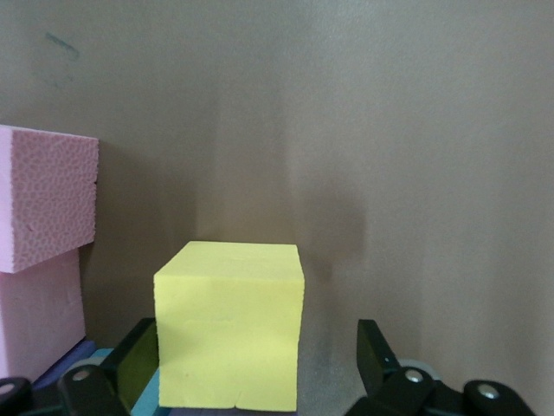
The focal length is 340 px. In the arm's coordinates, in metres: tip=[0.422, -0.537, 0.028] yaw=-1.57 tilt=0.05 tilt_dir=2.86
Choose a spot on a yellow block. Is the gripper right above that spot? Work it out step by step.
Yellow block: at (229, 325)
Spot straight below the gripper: (258, 338)
Offset right in the picture ~ -0.010 m
Offset up in the picture ~ 0.018 m
Picture right, in the arm's axes = (cos(yaw), sin(yaw)) = (cos(-1.57), sin(-1.57)) = (0.001, -1.000)
Picture up, in the arm's axes = (-sin(yaw), cos(yaw)) = (1.000, 0.001)
Move = offset right * picture right + offset up * picture up = -0.010 * (0.001, -1.000) + 0.018 * (1.000, 0.001) = (0.018, 0.010) m
New position = tip + move = (0.422, -0.537) + (0.018, 0.010) = (0.440, -0.527) m
Length of the move = sqrt(0.018**2 + 0.010**2) = 0.021 m
Lined up (within 0.02 m)? 0.021 >= 0.02, so no
